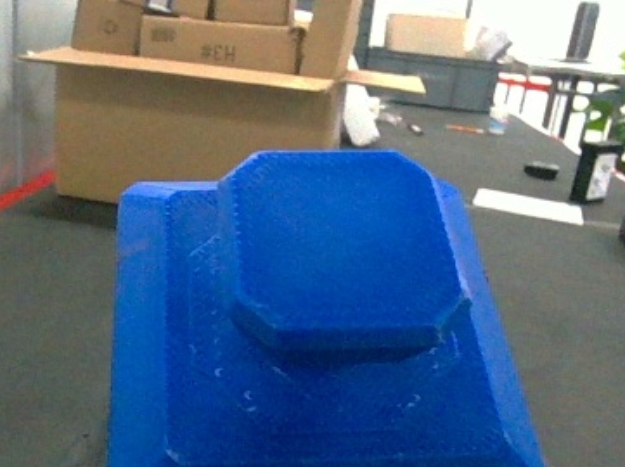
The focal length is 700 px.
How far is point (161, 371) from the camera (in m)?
0.065
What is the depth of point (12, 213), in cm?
110.9
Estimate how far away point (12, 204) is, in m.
1.146
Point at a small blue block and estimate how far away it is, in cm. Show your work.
Location: (326, 448)
Edge pixels: (109, 434), (504, 337)
Size in the image = sqrt((504 - 109)**2 + (434 - 337)**2) = 407 px
Real size ~ 4.1 cm
Depth = focal length * real size / size in the image = 700 * 4.1 / 407 = 7.1 cm
